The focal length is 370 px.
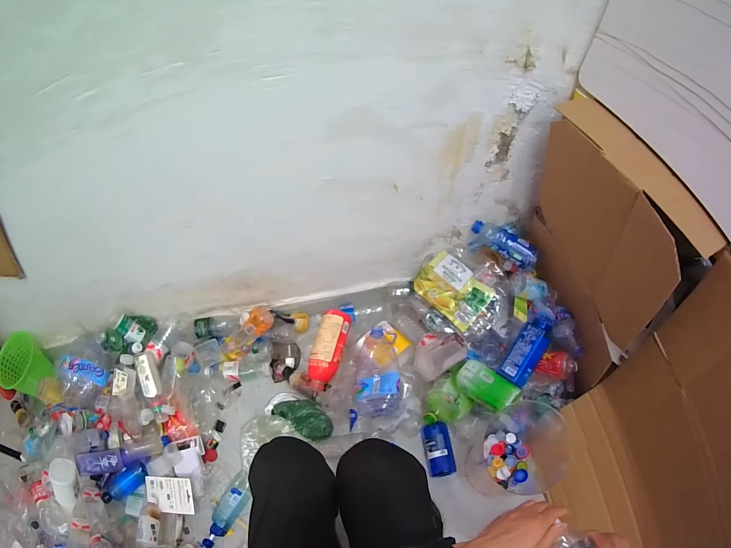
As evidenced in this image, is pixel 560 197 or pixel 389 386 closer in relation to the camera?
pixel 560 197

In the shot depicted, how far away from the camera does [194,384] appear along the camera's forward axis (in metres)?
0.95

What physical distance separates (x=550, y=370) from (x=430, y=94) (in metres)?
0.70

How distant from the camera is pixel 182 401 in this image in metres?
0.88

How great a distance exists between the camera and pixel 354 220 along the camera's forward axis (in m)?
0.89

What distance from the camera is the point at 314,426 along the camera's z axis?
2.850 feet

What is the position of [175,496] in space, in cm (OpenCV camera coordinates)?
(-49.2, 56.6, 71.4)

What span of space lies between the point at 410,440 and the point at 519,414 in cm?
29.9

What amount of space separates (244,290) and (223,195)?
337 mm

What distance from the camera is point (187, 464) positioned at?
2.579ft

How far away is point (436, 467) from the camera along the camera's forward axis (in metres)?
0.81

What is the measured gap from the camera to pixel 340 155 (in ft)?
2.40

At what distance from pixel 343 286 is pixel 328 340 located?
17.8cm

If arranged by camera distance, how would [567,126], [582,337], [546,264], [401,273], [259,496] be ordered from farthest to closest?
1. [401,273]
2. [546,264]
3. [582,337]
4. [567,126]
5. [259,496]

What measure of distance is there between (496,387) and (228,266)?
0.73 metres

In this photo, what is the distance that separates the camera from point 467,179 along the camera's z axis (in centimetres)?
84.9

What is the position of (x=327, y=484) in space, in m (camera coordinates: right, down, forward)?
(-0.054, 0.301, 0.459)

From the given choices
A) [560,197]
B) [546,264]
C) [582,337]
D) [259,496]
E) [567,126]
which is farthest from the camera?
[546,264]

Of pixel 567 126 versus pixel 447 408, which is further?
pixel 447 408

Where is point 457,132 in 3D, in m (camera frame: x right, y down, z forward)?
(0.200, -0.312, 0.739)

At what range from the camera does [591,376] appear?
2.558 feet

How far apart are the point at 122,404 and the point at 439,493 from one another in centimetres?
88.1

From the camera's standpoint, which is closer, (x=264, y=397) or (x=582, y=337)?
(x=582, y=337)
